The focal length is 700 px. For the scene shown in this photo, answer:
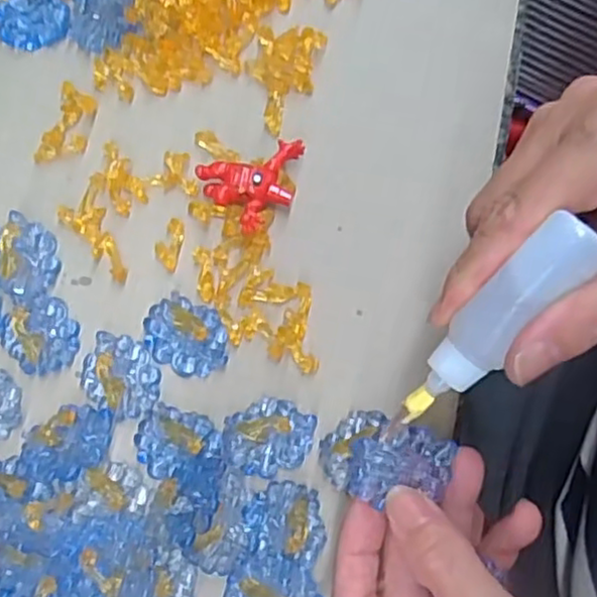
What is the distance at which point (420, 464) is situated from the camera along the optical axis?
9.81 inches

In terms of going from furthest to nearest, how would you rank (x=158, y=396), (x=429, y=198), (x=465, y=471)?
(x=429, y=198)
(x=158, y=396)
(x=465, y=471)

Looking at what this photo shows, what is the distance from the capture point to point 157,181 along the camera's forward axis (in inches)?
12.50

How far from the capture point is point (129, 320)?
301 millimetres

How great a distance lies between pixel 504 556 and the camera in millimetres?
244

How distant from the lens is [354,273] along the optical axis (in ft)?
1.02

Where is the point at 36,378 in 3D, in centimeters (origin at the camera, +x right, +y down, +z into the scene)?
(-11.2, 3.4, 28.9)

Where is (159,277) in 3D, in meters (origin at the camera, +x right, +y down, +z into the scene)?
(-0.062, -0.009, 0.309)

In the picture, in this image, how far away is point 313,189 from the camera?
0.32 m

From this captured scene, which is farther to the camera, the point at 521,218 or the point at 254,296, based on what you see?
the point at 254,296

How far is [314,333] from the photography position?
30.2 cm

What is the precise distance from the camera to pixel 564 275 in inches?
8.37

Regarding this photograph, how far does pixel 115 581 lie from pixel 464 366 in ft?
0.50

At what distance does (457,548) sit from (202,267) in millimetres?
160

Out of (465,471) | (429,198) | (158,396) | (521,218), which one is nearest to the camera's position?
(521,218)

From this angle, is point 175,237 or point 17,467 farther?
point 175,237

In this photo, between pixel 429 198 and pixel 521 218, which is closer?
pixel 521 218

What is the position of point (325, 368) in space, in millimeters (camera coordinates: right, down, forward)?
(11, 30, 299)

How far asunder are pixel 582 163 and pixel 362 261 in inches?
4.56

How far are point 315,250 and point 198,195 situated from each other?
0.06 metres

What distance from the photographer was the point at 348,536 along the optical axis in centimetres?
24.1

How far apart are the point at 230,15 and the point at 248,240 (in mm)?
115

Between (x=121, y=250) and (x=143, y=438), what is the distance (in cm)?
8.6
